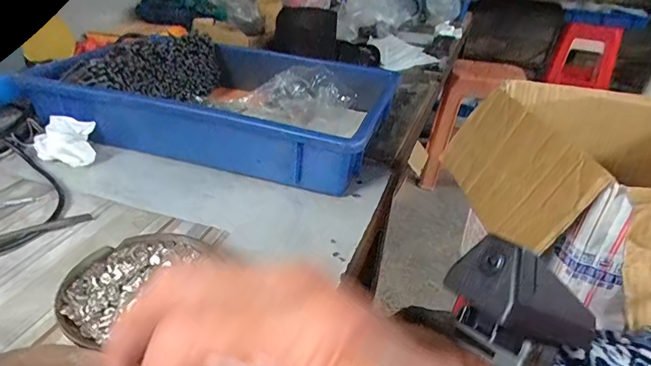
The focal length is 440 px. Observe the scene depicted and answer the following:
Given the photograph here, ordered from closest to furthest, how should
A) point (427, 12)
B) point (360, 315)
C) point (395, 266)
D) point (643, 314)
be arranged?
point (360, 315) → point (643, 314) → point (395, 266) → point (427, 12)

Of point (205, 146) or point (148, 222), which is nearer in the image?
point (148, 222)

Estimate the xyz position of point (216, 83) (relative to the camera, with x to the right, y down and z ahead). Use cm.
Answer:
(-18.0, -16.5, 72.5)

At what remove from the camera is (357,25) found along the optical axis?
1.182m

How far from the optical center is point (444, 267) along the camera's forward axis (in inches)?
59.10

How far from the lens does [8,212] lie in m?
0.403

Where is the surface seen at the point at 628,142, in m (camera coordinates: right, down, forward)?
(0.405, -0.054, 0.586)

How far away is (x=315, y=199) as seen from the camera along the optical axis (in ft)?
1.555

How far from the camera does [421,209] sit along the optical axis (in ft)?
5.986

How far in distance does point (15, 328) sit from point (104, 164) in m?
0.233

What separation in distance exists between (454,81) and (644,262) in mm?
1554

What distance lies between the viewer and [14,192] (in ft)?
1.417

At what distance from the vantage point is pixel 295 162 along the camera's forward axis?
1.517 ft

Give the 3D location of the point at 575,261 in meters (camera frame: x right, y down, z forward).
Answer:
(0.211, 0.066, 0.369)

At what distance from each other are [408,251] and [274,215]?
47.01 inches

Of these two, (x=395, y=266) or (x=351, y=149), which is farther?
(x=395, y=266)

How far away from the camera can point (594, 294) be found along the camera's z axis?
0.372 metres

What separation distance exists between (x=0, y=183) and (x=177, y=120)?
18.5 cm

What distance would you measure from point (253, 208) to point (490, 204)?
23.6 centimetres

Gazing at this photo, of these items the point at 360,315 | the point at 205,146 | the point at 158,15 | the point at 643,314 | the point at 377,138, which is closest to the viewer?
the point at 360,315

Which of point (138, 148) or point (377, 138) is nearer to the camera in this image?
point (138, 148)

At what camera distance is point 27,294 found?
12.77 inches

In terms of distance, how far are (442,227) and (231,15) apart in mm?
1179
